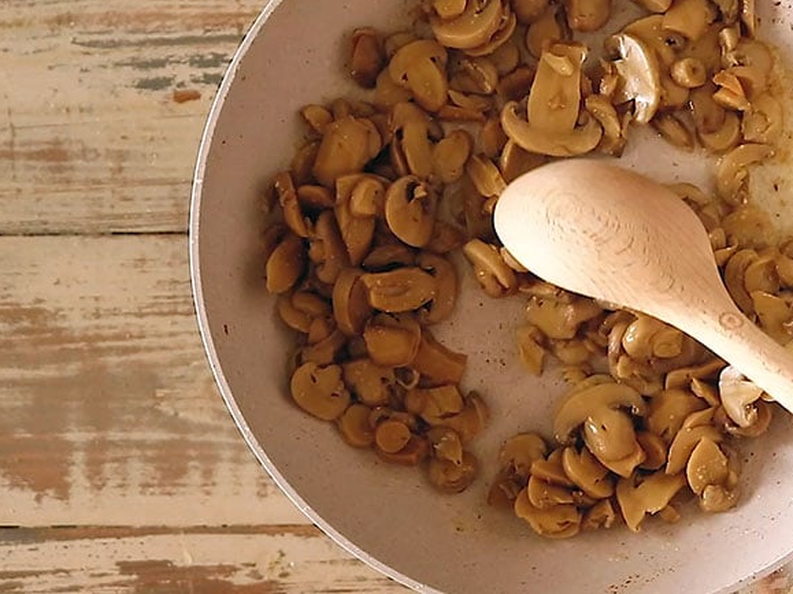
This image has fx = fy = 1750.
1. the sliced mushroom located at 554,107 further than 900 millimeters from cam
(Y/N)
N
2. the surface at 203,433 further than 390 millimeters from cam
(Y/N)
Y
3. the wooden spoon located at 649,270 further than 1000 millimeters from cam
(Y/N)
N
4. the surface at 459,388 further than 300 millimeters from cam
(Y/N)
Y
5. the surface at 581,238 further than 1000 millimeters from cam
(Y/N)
N
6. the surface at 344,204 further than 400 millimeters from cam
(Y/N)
Y
